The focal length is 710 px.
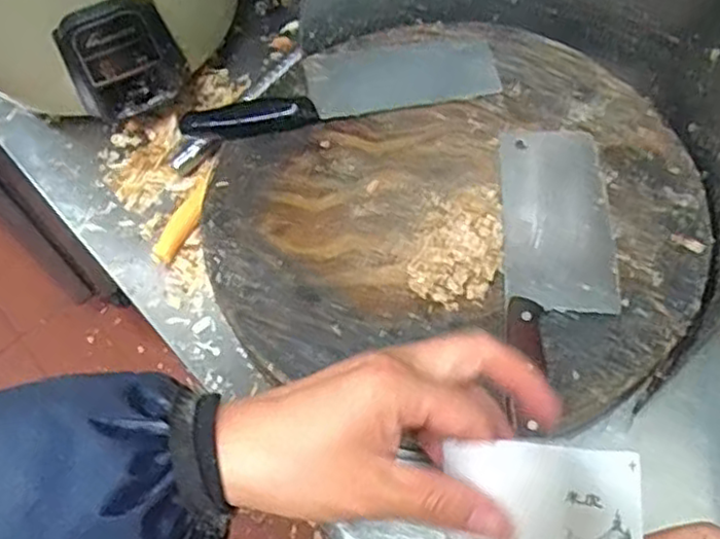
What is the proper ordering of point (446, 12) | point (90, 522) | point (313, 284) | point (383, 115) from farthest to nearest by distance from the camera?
point (446, 12), point (383, 115), point (313, 284), point (90, 522)

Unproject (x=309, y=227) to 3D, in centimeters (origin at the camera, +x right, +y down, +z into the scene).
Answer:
(-4.5, -3.7, 63.0)

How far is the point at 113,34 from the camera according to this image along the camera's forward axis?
67.2 cm

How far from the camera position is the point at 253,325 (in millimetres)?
590

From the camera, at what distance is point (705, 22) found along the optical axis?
60.5 cm

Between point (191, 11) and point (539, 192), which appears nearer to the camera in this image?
point (539, 192)

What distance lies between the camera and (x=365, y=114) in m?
0.681

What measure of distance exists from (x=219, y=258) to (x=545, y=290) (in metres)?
0.278

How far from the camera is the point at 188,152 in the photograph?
748 millimetres

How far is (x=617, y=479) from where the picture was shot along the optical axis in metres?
0.280

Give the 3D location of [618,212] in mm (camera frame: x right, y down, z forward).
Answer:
(220, -49, 605)

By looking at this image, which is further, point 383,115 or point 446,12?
point 446,12

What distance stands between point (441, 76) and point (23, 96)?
1.495 ft

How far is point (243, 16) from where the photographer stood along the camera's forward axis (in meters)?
0.868

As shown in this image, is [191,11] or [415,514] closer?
[415,514]

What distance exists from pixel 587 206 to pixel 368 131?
0.697ft

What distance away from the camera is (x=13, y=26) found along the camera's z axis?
68.9 cm

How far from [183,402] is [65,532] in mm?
61

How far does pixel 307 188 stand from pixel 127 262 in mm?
203

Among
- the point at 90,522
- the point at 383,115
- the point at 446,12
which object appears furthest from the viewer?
the point at 446,12

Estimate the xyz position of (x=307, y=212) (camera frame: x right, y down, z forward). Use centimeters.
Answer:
(-4.8, -5.1, 63.8)

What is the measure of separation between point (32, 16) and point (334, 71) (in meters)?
0.296

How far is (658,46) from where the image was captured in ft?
2.215
